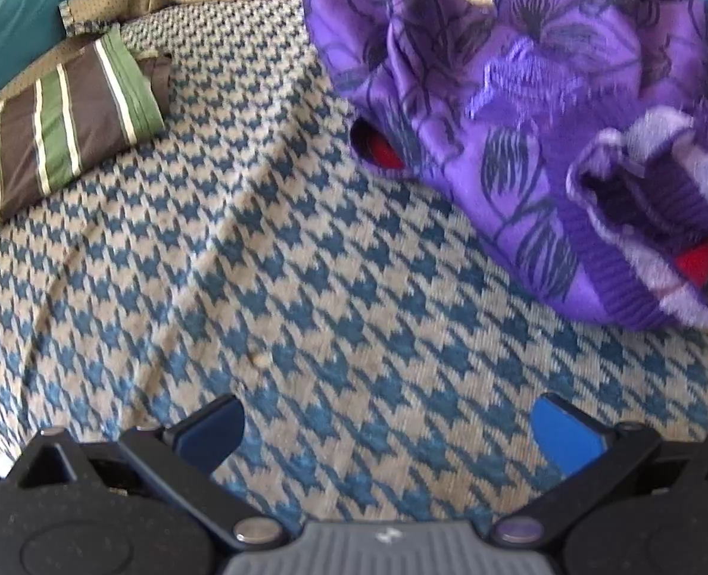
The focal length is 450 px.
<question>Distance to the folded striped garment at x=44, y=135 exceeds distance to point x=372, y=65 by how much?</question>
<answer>7.9 centimeters</answer>
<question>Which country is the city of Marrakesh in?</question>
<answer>Morocco</answer>
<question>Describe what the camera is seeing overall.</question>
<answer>A gripper with two blue-padded fingers is pointed at a surface covered in blue and beige houndstooth fabric. A purple patterned piece of clothing lies crumpled at the upper right, and a brown, green and white striped cloth is at the upper left.</answer>
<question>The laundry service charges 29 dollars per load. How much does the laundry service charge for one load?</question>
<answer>It charges 29 dollars per load.</answer>
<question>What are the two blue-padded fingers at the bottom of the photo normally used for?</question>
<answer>Gripping and picking up objects</answer>
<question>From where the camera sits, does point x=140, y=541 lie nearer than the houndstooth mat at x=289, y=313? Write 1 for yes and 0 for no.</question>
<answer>1</answer>
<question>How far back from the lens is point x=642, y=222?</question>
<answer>13.3 centimeters</answer>
